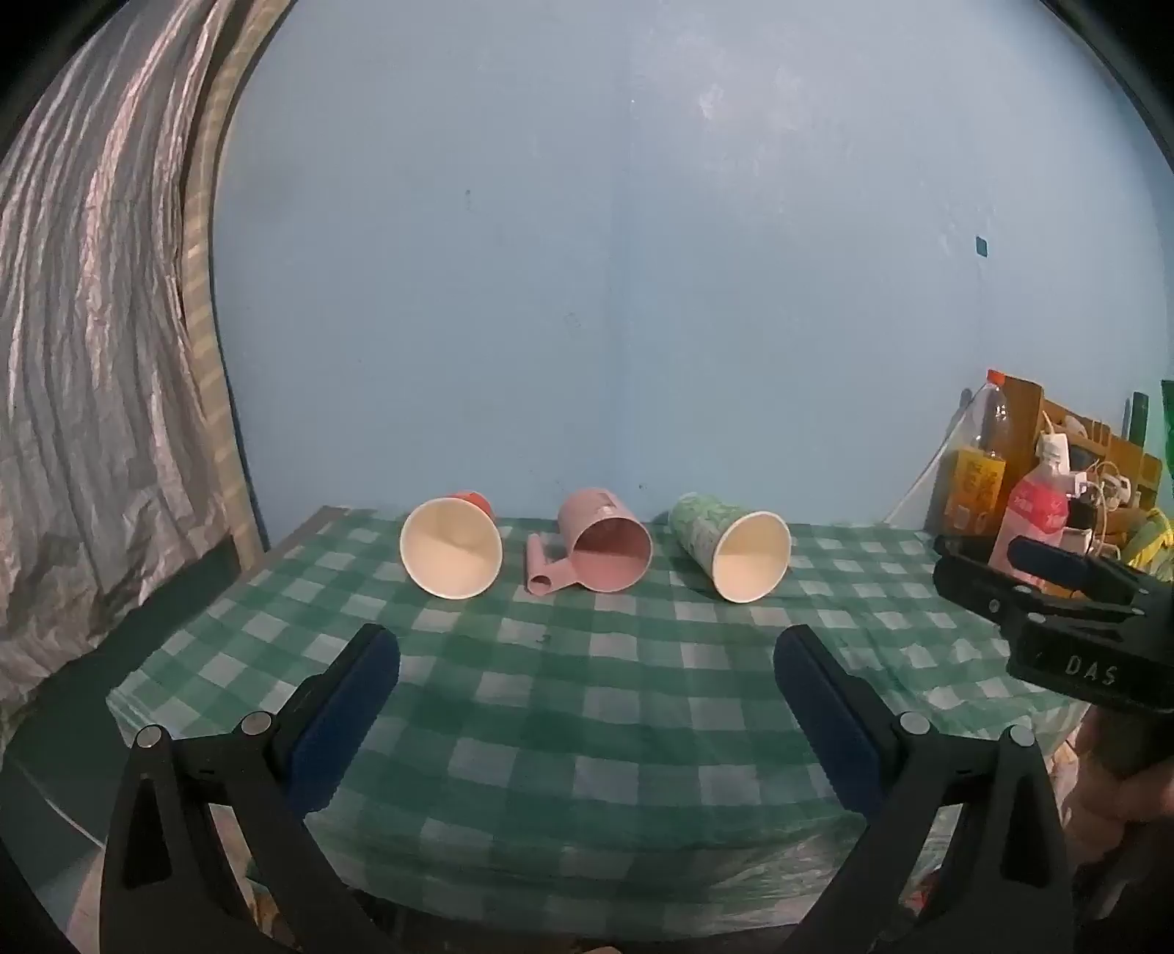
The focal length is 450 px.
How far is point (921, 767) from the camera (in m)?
0.05
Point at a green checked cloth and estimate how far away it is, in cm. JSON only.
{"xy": [580, 763], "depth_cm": 22.1}
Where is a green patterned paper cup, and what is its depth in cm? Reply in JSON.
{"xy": [743, 548], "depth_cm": 42.8}
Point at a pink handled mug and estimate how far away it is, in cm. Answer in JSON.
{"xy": [609, 544], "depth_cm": 43.4}
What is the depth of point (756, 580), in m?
0.41
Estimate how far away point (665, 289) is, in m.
0.46
